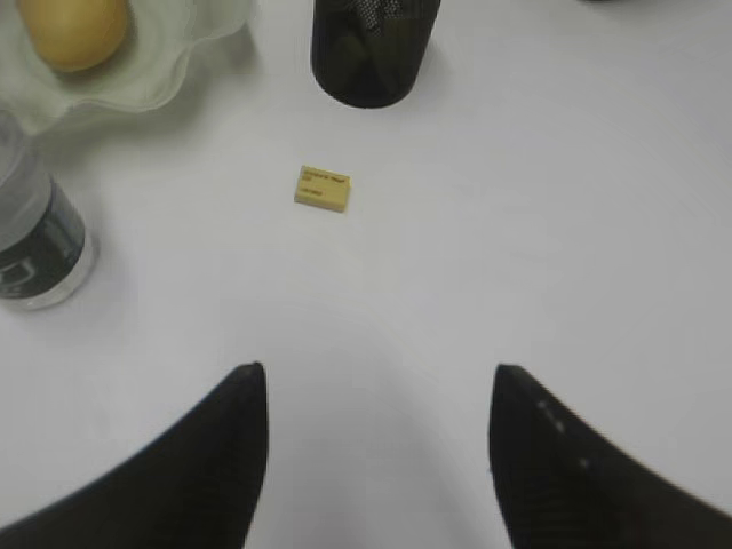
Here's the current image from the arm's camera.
Which way should I slide the picture under the crop box to centre the bottle located at (34, 240), right or left? right
Coming at the eraser located at (323, 189) from the side opposite the mango located at (72, 28): is that the right or left in the camera image? right
If someone looked at this image through the back of the sheet, on which side of the mango located at (72, 28) would they see the eraser located at (323, 189), right or left? left
